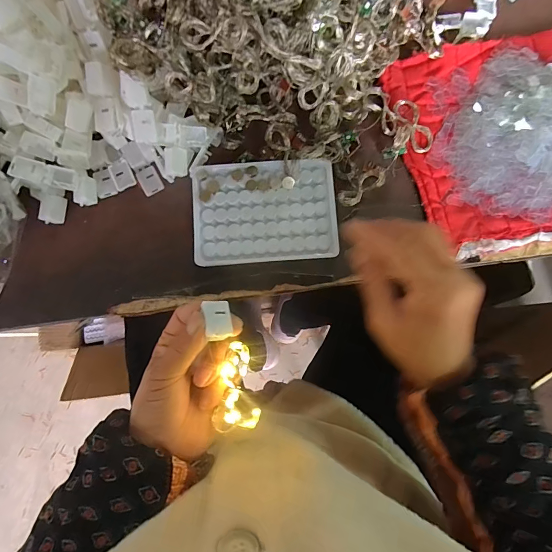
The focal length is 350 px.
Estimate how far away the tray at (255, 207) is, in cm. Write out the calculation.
Edges: (192, 212), (337, 212)
Physical size: about 13.3 cm
Apparent size = 337 - 192 = 145 px
Depth = focal length * physical size / apparent size = 350 * 13.3 / 145 = 32.1 cm
